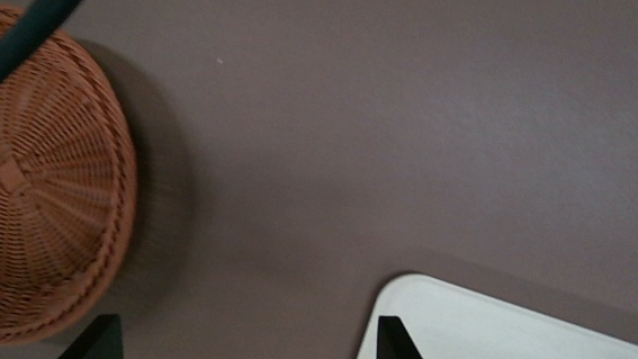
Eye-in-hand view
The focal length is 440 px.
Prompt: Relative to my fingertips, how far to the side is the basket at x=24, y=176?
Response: left 0.229 meters

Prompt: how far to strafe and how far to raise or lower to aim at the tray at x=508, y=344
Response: right 0.193 meters, then down 0.110 meters

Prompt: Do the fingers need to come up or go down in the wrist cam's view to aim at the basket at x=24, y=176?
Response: up

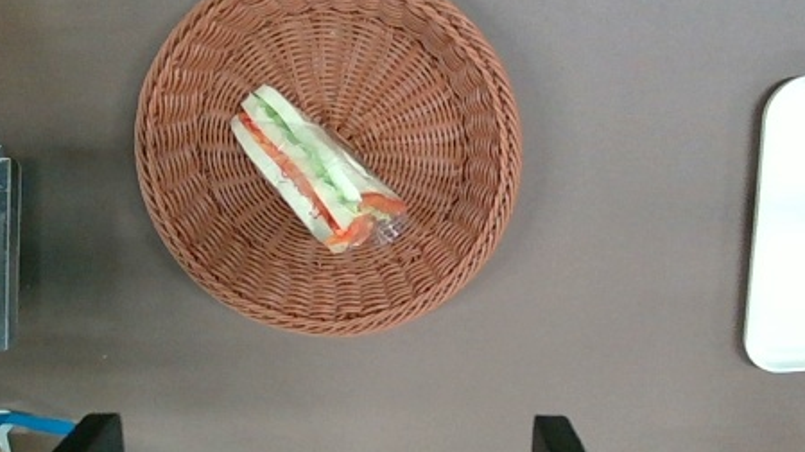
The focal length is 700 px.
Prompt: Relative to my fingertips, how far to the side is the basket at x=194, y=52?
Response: left 0.129 meters

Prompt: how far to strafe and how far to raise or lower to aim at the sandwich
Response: left 0.034 meters, then up 0.021 meters

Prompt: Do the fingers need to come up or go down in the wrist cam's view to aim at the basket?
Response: up

